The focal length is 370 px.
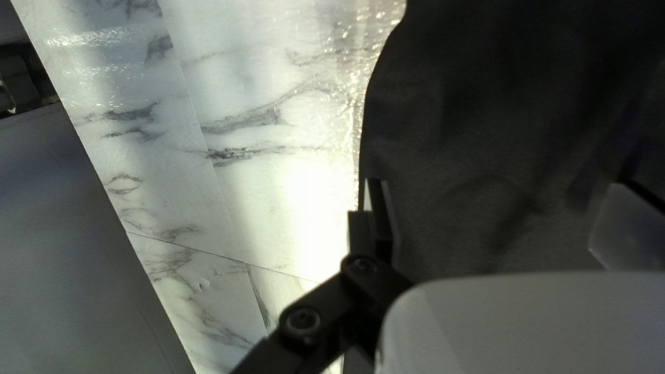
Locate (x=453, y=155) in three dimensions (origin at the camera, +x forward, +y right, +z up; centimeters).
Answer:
(17.9, 5.6, 2.0)

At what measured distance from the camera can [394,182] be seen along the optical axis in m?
0.200

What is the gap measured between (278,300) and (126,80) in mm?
202

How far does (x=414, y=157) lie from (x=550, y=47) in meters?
0.072

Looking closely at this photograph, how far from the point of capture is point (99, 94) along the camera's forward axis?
28.8 centimetres

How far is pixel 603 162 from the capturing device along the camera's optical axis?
0.153 meters

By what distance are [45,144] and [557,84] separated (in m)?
0.393

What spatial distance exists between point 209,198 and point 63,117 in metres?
0.176

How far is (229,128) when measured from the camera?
0.801 ft

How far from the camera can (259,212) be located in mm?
272

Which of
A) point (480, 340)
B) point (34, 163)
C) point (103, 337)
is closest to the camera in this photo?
point (480, 340)

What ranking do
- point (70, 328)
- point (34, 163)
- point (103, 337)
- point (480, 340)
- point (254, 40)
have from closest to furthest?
point (480, 340), point (254, 40), point (34, 163), point (70, 328), point (103, 337)

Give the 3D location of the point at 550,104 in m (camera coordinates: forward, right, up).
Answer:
(0.152, 0.086, 0.037)

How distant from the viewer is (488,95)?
0.160 meters

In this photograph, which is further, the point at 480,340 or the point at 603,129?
the point at 603,129

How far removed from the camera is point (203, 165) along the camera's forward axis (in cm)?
27.4

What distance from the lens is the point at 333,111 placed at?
7.98 inches

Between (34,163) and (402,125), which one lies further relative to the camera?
(34,163)

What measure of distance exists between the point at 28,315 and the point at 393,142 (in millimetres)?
373

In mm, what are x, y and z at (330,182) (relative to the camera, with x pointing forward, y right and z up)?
(228, -3, 9)

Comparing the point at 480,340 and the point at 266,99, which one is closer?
the point at 480,340

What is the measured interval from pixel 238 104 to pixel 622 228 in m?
0.199

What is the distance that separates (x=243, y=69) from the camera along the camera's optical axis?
0.216 m
